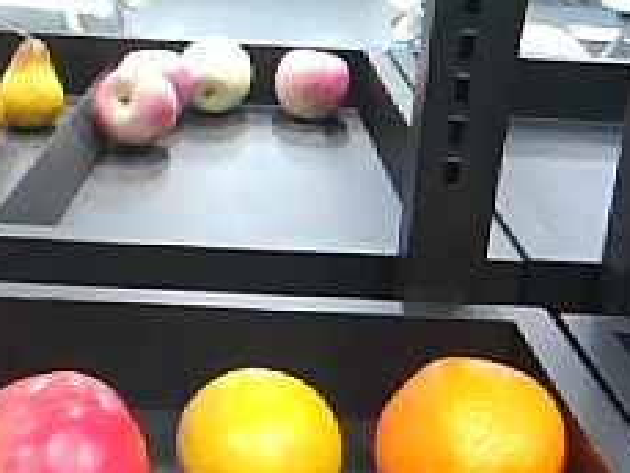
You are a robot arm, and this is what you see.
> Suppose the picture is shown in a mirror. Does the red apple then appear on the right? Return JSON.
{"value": "yes"}
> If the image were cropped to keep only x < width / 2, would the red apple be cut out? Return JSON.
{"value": "no"}
